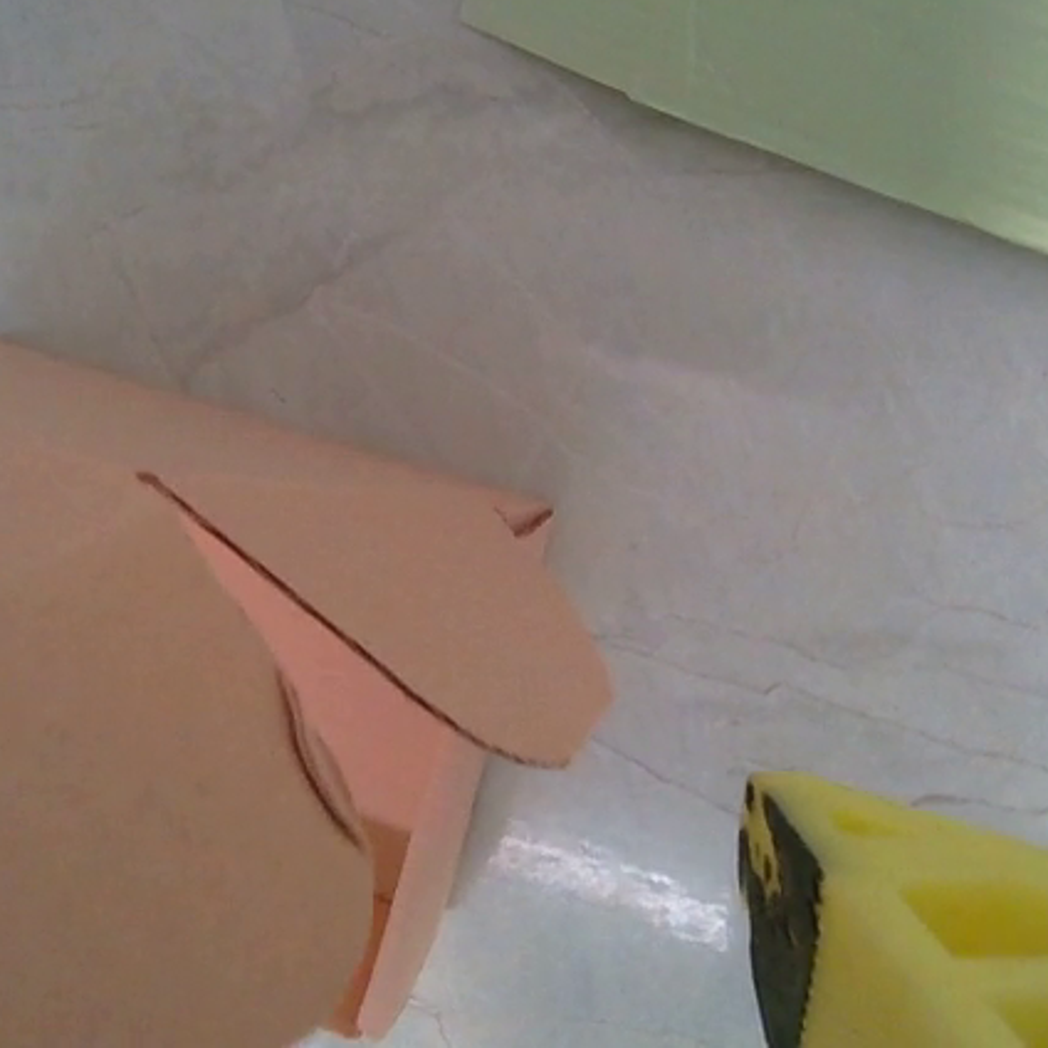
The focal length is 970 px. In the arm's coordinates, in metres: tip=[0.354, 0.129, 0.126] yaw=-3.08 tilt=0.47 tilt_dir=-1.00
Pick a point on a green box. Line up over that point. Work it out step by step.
Green box: pixel (908, 35)
Spot straight below the gripper: (645, 600)
Error right in the picture ≈ 0.047 m
Error up in the picture ≈ 0.102 m
Picture right, in the arm's axes = (cos(yaw), sin(yaw)) = (cos(-3.08), sin(-3.08)) = (-0.998, -0.062)
Picture up, in the arm's axes = (-sin(yaw), cos(yaw)) = (0.062, -0.998)
Move = error right × picture right + error up × picture up = 0.047 × (-0.998, -0.062) + 0.102 × (0.062, -0.998) = (-0.041, -0.105) m
Goal = tip + move = (0.354, 0.129) + (-0.041, -0.105) = (0.313, 0.024) m
Length of the move = √((-0.041)² + (-0.105)²) = 0.113 m
Lined up before the move (within 0.02 m)? 0.113 ≥ 0.02, so no
